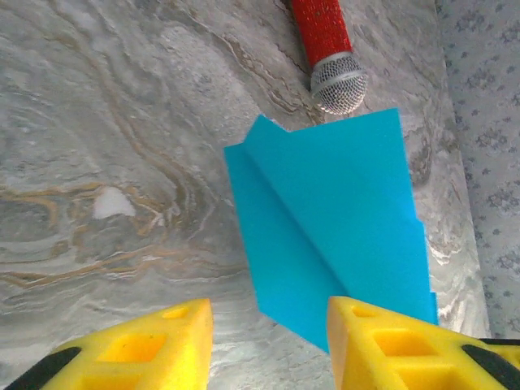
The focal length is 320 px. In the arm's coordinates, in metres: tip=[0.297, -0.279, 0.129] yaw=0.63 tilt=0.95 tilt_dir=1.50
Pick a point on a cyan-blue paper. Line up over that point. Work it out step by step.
Cyan-blue paper: at (331, 227)
Going straight down, the gripper lands at: (132, 292)
Gap right in the picture ≈ 0.068 m
Gap up in the picture ≈ 0.034 m
Picture right, in the arm's axes = (cos(yaw), sin(yaw)) = (cos(0.63), sin(0.63)) = (0.808, 0.589)
Picture up, in the arm's axes = (-sin(yaw), cos(yaw)) = (-0.589, 0.808)
Move = gap right × picture right + gap up × picture up = 0.068 × (0.808, 0.589) + 0.034 × (-0.589, 0.808) = (0.035, 0.068) m
Target = tip + move = (0.297, -0.279) + (0.035, 0.068) = (0.332, -0.211) m
Distance to move = √(0.035² + 0.068²) = 0.076 m
Lined up before the move (within 0.02 m)? 0.076 ≥ 0.02, so no
